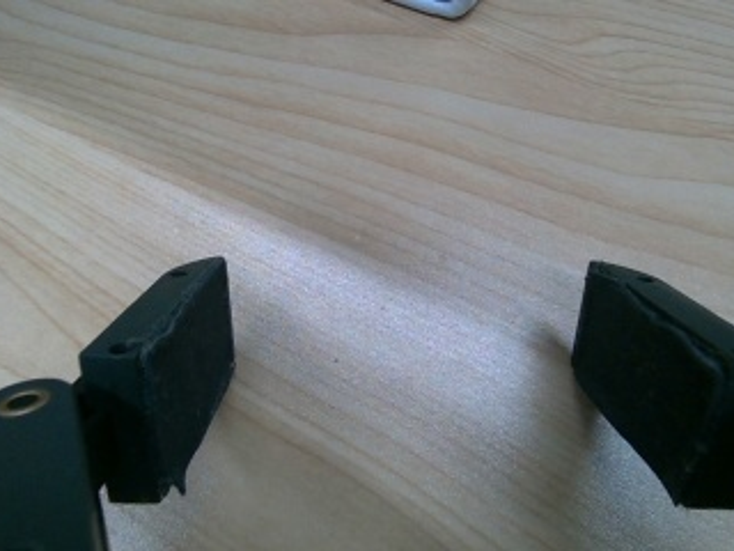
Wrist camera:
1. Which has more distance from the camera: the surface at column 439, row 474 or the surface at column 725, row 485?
In this photo, of the surface at column 725, row 485 and the surface at column 439, row 474, the more distant one is the surface at column 439, row 474.
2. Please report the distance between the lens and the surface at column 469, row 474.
The distance from the camera to the surface at column 469, row 474 comes out to 9.4 cm.
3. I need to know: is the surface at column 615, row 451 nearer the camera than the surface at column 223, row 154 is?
Yes.
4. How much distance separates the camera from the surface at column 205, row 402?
From where the picture was taken, the surface at column 205, row 402 is about 7.7 cm away.
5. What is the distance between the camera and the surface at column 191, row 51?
The range from the camera to the surface at column 191, row 51 is 14.8 cm.
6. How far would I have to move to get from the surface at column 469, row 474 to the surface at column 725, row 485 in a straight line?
The distance of the surface at column 469, row 474 from the surface at column 725, row 485 is about 4.1 cm.
